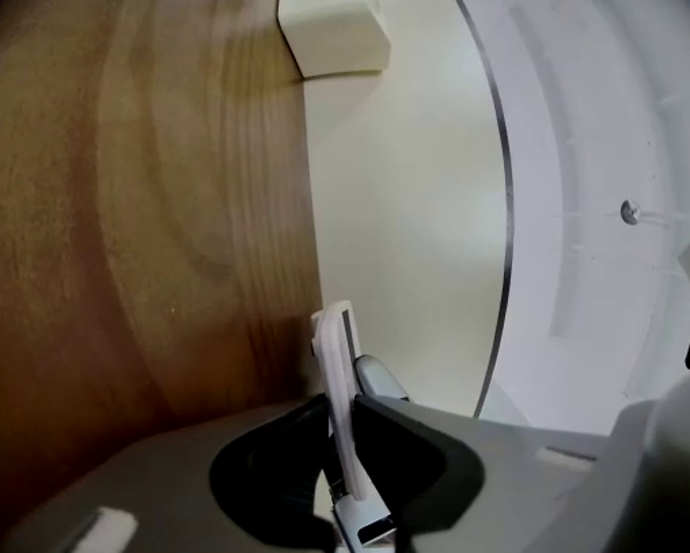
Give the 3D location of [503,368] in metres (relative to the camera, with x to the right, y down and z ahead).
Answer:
(1.771, 0.998, 1.804)

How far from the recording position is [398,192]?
0.233 metres

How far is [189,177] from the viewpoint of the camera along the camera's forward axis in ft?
0.211

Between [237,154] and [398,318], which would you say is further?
[398,318]

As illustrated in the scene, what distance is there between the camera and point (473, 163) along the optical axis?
0.219m

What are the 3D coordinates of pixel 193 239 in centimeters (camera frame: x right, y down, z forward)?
(-5.7, -1.5, 6.8)

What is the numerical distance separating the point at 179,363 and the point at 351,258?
0.698 ft

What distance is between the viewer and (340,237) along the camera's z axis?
0.812 ft

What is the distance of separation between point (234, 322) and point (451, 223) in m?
0.251

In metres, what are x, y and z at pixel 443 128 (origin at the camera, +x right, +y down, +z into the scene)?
(0.120, -0.186, 0.213)

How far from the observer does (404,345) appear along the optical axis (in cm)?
27.1

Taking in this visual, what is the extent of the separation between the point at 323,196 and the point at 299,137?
0.071 metres

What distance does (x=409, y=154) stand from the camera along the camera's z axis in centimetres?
22.3

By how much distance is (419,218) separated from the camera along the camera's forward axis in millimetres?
237

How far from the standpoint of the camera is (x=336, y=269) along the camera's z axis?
0.255 meters

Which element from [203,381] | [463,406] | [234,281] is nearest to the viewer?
[203,381]

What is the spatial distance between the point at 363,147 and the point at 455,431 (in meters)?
0.269

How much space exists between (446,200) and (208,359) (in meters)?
0.272

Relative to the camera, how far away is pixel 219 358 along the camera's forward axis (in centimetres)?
7.5

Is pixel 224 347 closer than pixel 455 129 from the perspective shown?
Yes

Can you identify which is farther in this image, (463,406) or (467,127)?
(463,406)

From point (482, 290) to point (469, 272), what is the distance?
0.034 metres

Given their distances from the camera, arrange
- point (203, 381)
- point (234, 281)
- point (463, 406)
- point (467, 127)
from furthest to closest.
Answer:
point (463, 406) → point (467, 127) → point (234, 281) → point (203, 381)
